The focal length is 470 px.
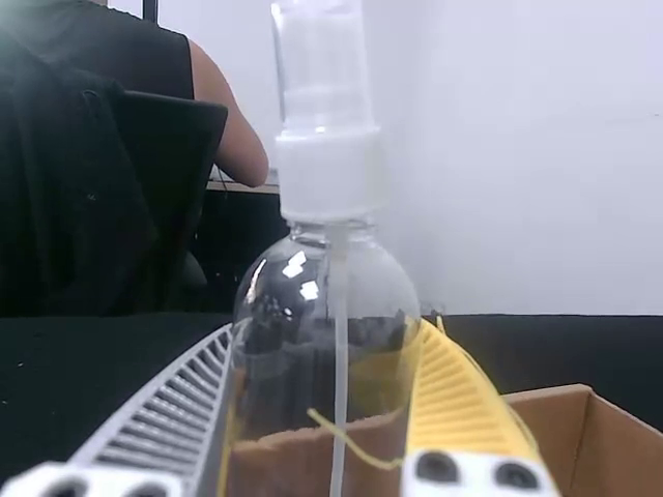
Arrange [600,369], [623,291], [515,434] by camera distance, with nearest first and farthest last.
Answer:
[515,434] < [600,369] < [623,291]

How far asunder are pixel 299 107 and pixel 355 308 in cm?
4.2

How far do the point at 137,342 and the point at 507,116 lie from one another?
3.286 feet

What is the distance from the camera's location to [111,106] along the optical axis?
50.7 cm

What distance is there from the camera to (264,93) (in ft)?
5.626

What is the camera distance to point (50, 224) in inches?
20.22

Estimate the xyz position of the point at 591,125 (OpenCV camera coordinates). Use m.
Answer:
(0.498, -0.215, 0.869)

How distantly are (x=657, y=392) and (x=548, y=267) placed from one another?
0.703 metres

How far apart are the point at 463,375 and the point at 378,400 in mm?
19

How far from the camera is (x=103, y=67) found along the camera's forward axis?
558mm

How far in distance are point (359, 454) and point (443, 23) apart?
4.583 ft

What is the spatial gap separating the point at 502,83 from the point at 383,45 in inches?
23.98

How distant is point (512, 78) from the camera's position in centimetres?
105.8

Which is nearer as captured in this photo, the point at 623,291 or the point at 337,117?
the point at 337,117

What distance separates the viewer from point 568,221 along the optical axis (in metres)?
0.920

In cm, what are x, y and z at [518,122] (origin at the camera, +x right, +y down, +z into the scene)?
(43.7, -26.5, 104.2)

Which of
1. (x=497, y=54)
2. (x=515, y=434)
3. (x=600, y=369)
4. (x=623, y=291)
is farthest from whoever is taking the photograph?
(x=497, y=54)

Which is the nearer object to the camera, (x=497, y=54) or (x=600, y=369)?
(x=600, y=369)

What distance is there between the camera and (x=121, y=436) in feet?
0.270

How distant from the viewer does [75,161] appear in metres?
0.501

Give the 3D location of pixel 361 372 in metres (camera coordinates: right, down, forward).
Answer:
(0.008, 0.027, 0.097)

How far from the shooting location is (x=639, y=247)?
31.10 inches
